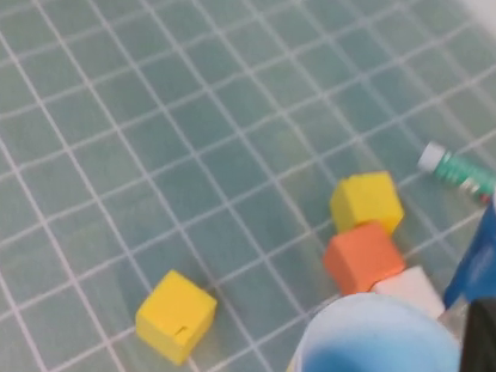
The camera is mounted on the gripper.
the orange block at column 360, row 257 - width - 0.044 metres
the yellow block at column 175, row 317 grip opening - 0.039 metres
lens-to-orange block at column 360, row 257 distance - 0.445 metres
